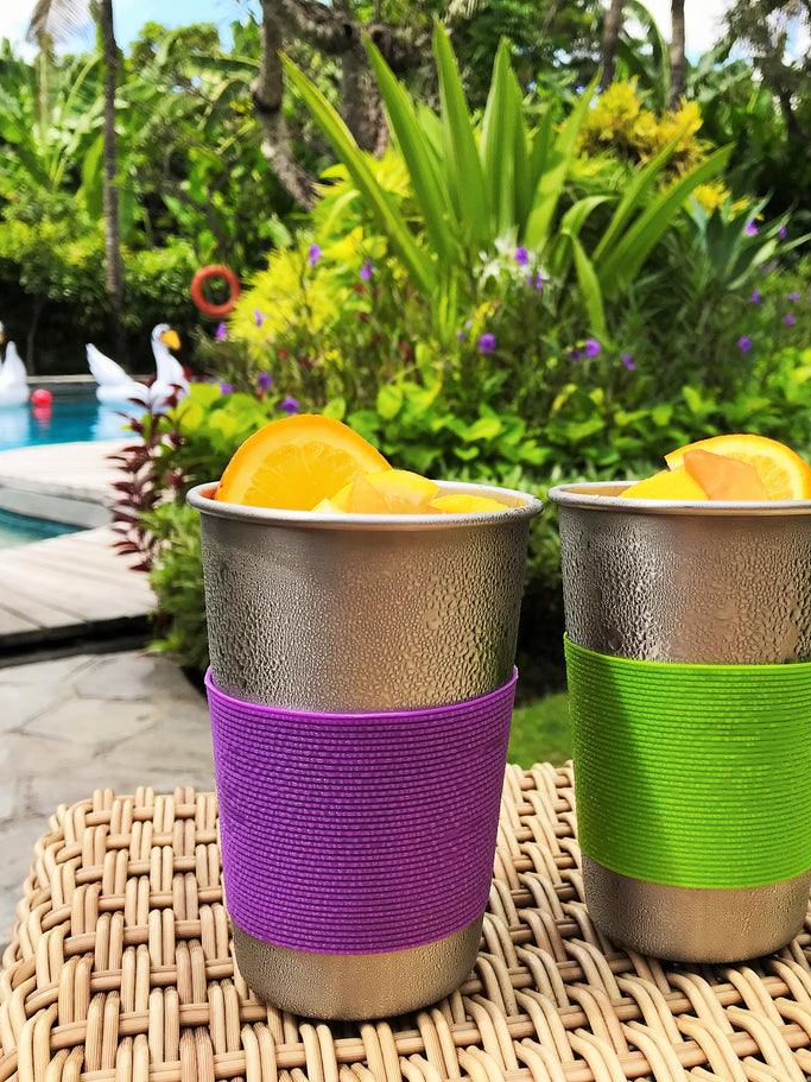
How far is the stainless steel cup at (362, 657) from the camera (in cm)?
45.2
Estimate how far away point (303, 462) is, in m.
0.504
